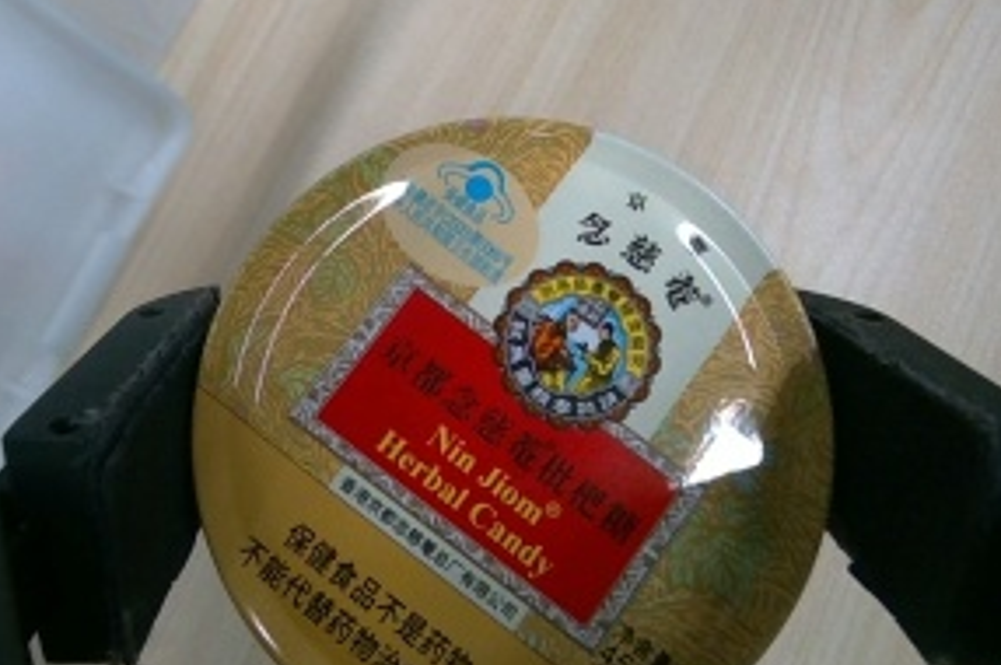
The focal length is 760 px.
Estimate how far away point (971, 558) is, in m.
0.07
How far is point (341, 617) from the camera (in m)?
0.08
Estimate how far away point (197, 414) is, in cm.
8.2
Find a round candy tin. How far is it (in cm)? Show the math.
Location: (516, 418)
Edge pixels: (197, 408), (827, 416)
Span in the image = sqrt((827 - 197)^2 + (416 - 408)^2) = 630 px
Actual span: about 6.7 cm
Depth = focal length * actual span / span in the image = 760 * 6.7 / 630 = 8.1 cm
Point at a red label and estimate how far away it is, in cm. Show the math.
Location: (547, 491)
Edge pixels: (367, 354), (631, 555)
Span in the image = sqrt((631 - 367)^2 + (555 - 354)^2) = 332 px
Actual span: about 3.4 cm
Depth = focal length * actual span / span in the image = 760 * 3.4 / 332 = 7.8 cm
